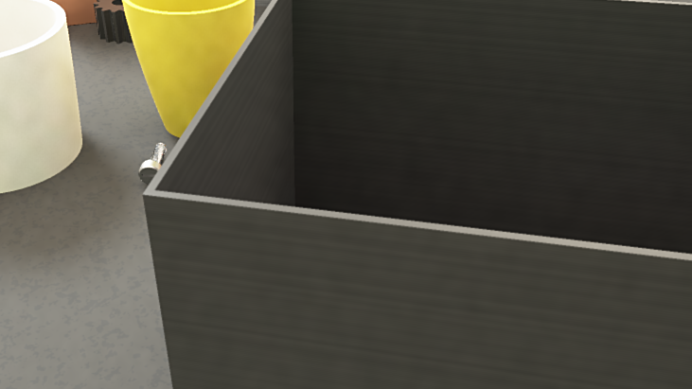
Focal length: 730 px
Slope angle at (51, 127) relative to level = 86°
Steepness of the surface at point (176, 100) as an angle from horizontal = 78°
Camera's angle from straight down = 54°
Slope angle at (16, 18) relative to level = 88°
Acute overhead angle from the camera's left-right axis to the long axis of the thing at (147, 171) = 90°
